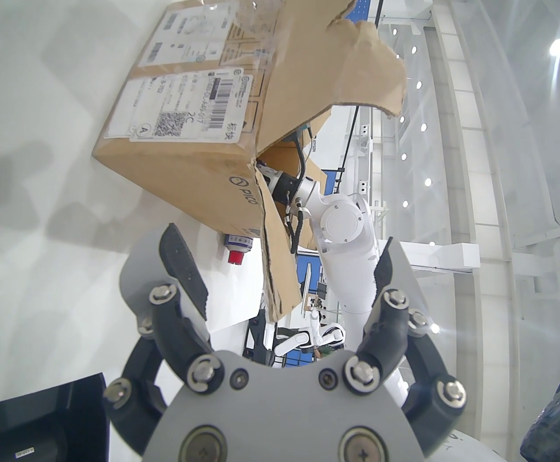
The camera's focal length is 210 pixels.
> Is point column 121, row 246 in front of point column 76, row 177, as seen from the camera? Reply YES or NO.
NO.
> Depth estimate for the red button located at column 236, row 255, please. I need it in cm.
~50.0 cm.
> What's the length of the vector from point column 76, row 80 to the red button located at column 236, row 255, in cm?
~38.6 cm.
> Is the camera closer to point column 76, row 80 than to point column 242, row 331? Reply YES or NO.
YES.
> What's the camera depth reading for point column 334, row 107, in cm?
~244.3 cm.
